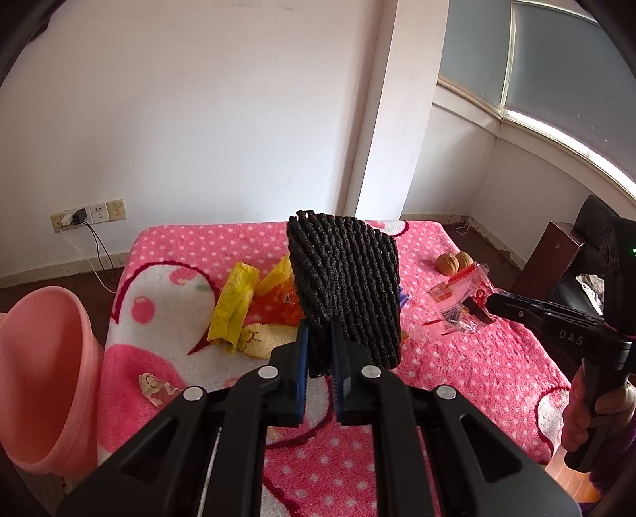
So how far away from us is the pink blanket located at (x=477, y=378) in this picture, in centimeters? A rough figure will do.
19 cm
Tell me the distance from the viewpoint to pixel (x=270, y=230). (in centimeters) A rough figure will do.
33 cm
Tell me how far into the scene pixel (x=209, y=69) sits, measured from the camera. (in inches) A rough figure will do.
22 in
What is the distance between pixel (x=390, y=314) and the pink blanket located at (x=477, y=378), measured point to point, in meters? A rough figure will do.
0.16 m
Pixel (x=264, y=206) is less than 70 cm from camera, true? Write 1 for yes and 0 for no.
0
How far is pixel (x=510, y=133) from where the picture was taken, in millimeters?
1153 mm
